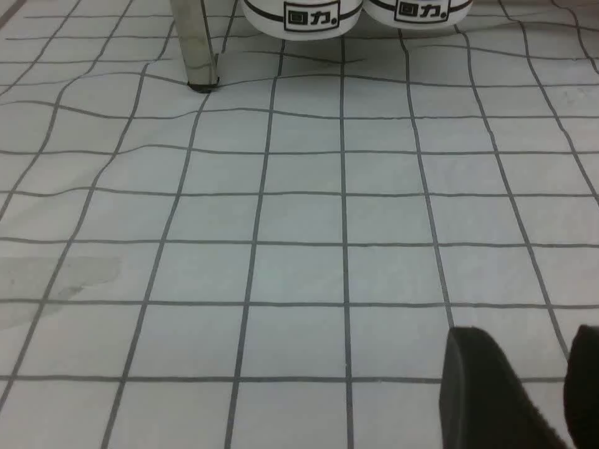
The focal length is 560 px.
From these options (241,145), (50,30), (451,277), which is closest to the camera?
(451,277)

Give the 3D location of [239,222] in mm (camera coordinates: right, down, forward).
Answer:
(-33, -1, 309)

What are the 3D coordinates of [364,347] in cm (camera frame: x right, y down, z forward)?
(2.9, 5.5, 25.1)

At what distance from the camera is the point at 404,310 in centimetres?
26.4

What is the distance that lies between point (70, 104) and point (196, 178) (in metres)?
0.124

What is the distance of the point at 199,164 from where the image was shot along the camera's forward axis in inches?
13.61

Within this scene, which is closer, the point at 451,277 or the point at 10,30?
the point at 451,277

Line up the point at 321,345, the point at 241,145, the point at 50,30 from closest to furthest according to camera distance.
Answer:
the point at 321,345 → the point at 241,145 → the point at 50,30

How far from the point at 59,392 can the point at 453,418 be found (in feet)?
0.623

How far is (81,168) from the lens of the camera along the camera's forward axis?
0.345 metres

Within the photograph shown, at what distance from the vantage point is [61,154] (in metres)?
0.355

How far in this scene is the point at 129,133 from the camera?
370 mm

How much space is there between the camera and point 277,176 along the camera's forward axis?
336mm

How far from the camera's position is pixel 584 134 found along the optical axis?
14.30 inches

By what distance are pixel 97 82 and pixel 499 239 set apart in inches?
11.68

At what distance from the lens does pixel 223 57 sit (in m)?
0.438

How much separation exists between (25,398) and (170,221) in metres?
0.114

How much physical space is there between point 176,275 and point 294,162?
0.107 meters

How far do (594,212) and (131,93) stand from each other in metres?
0.308

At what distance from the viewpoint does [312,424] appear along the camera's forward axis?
0.225 m

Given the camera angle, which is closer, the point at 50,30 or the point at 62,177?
the point at 62,177

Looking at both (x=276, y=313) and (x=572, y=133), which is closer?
(x=276, y=313)

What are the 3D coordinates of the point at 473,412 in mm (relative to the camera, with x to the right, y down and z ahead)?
(27, 29, 86)
